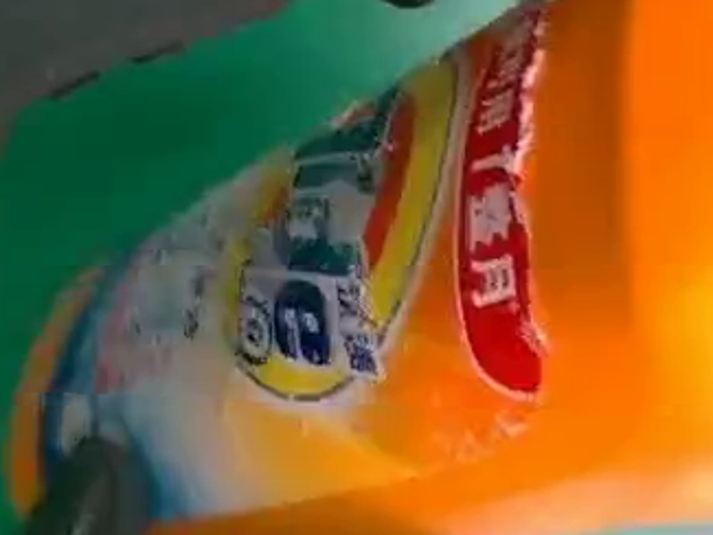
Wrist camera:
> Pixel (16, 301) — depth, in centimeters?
31.7 centimeters
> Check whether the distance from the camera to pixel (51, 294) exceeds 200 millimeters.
yes
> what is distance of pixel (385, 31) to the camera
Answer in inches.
16.8 inches
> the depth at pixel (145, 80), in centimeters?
33.8 centimeters
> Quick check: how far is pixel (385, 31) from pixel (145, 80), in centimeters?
12.8 centimeters
